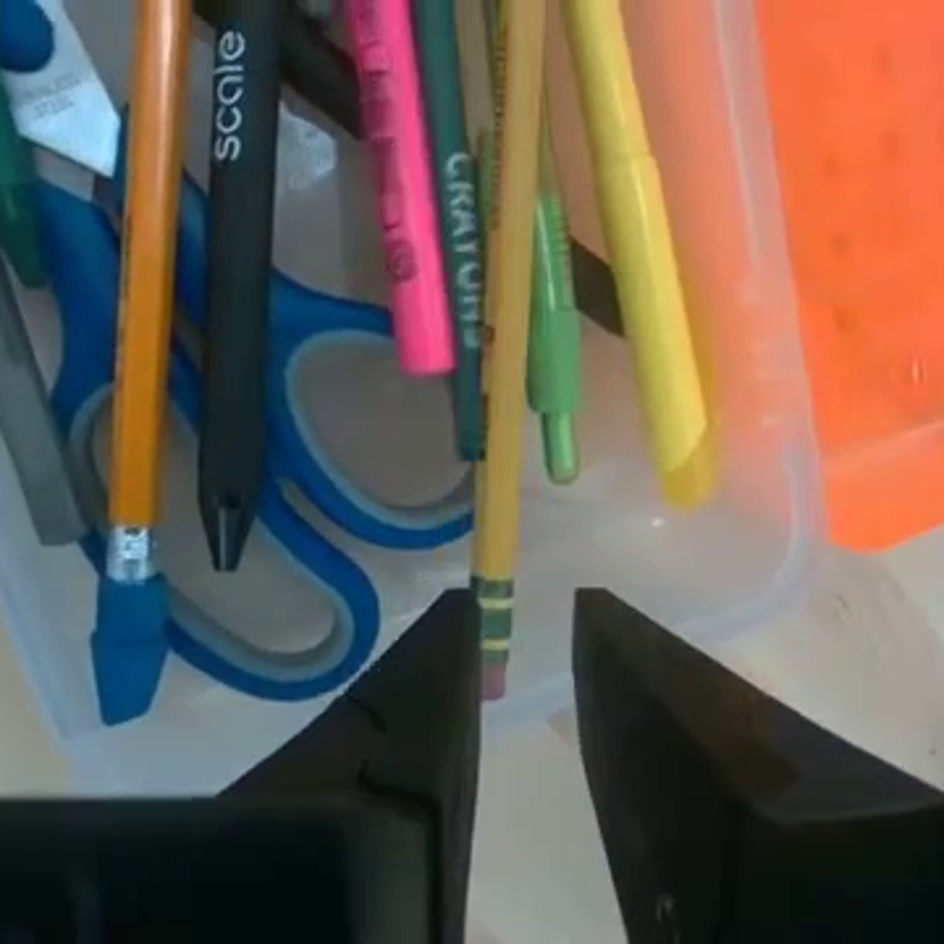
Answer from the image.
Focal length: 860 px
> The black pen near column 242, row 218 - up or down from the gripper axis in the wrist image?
up
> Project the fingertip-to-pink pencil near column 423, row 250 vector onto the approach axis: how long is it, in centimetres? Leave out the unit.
4.2
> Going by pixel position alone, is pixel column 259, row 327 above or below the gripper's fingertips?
above
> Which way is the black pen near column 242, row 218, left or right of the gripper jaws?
left
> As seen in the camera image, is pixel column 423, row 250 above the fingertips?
yes
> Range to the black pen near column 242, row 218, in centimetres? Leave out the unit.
13.0
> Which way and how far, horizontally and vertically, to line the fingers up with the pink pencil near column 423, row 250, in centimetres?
left: 1.4, up: 4.2
